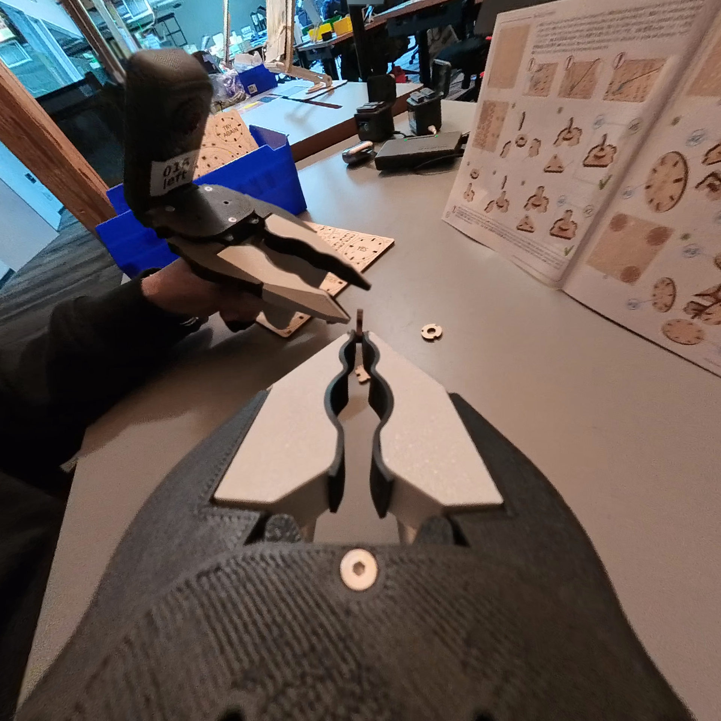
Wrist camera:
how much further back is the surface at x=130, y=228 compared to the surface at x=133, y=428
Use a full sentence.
Subtracting the depth of the surface at x=133, y=428 from that of the surface at x=130, y=228 gives 10.9 cm.
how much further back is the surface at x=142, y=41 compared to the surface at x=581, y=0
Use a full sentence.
Subtracting the depth of the surface at x=581, y=0 from that of the surface at x=142, y=41 gives 444.0 cm.
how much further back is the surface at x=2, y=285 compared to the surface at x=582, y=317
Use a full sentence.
Subtracting the depth of the surface at x=582, y=317 from that of the surface at x=2, y=285 gives 297.9 cm.
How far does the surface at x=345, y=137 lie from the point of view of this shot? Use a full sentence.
The distance from the camera to the surface at x=345, y=137 is 72.0 cm.
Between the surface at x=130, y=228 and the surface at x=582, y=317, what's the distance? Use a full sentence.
As the crow flies, the surface at x=130, y=228 to the surface at x=582, y=317 is 51.6 cm.
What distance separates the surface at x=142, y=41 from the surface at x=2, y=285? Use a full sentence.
The 3D distance between the surface at x=142, y=41 and the surface at x=2, y=285 comes to 436.6 cm.
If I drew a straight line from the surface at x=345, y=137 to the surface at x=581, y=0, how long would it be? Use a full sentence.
The 3D distance between the surface at x=345, y=137 and the surface at x=581, y=0 comes to 62.2 cm.
